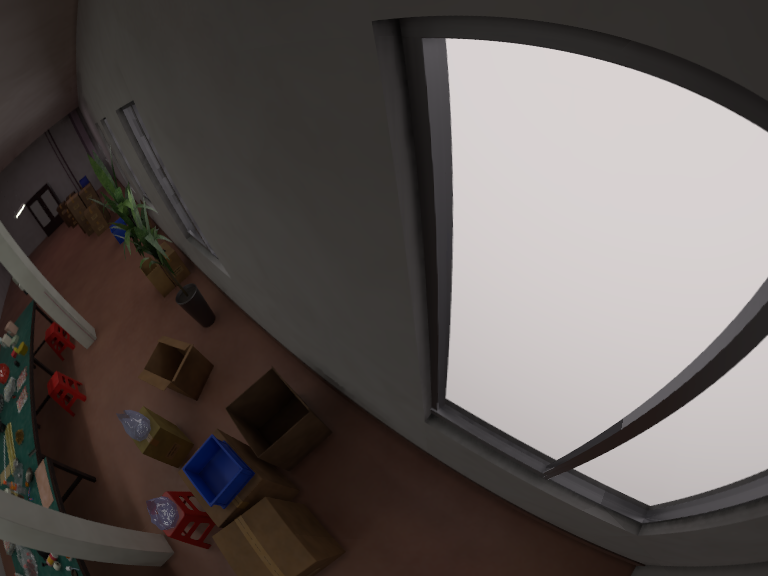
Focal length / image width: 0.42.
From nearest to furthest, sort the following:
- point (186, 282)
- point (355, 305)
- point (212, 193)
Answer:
point (355, 305), point (212, 193), point (186, 282)

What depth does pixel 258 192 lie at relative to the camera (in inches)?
30.05

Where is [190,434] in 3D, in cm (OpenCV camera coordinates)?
(-156.7, 118.6, 208.0)

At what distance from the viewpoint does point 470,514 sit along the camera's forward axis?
1.542 meters

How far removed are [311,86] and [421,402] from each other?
1.007 meters

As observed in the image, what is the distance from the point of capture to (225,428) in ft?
6.903

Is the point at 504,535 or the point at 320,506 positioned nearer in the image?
the point at 504,535

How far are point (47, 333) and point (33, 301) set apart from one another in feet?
1.971

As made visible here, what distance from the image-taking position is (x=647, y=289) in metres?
0.726

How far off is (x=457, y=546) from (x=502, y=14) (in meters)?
2.167

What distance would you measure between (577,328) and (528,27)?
1.070 m

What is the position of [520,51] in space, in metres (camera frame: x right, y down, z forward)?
(0.318, -0.551, 0.557)

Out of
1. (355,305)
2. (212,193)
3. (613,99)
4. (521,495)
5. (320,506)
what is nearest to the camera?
(613,99)

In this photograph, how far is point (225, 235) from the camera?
51.83 inches

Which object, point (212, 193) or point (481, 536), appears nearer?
point (212, 193)

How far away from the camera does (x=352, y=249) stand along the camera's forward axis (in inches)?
25.57

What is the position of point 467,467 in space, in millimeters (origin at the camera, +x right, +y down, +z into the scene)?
(423, 910, 1414)

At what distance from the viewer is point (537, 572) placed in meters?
1.199

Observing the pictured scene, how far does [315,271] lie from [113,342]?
3.718 metres

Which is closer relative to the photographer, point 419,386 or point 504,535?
point 419,386

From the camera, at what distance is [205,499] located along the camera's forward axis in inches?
46.16

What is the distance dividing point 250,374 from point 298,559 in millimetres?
1603

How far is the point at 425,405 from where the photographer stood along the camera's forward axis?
1.126 metres
